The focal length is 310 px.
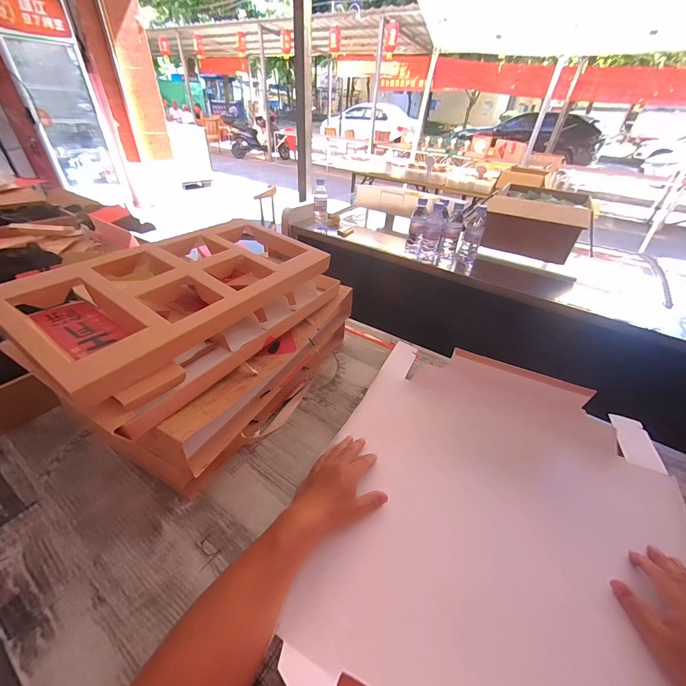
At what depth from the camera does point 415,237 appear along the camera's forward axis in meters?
1.073

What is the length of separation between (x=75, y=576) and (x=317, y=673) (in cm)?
32.0

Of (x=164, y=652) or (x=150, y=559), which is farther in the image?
(x=150, y=559)

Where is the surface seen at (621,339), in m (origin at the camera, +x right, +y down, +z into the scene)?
(0.764, -0.011, 0.844)

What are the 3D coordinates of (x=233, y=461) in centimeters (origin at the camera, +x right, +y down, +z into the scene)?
(-18.5, 20.0, 52.1)

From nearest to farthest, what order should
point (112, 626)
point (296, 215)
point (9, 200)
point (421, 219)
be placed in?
point (112, 626) → point (421, 219) → point (296, 215) → point (9, 200)

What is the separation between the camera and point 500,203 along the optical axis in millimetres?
1104

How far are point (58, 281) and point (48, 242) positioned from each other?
89.8 cm

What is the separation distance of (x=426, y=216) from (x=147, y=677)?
3.720 feet

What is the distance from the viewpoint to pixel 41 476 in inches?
19.08

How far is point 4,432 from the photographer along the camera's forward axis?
542 millimetres

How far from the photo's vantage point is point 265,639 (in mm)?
322

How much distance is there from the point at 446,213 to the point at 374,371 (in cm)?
65.3

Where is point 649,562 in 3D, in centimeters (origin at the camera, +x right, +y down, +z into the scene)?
(40.9, 29.3, 41.1)

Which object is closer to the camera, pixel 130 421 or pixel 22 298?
pixel 130 421

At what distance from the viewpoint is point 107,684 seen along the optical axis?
31.4cm

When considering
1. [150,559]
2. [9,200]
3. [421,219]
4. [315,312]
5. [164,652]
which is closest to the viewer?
[164,652]

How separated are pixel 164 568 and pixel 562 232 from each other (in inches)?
51.66

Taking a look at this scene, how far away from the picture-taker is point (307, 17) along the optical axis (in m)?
1.903

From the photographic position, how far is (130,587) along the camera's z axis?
0.379m

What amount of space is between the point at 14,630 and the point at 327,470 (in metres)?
0.386

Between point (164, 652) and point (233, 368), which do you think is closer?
point (164, 652)

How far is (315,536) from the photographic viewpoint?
39.5 centimetres
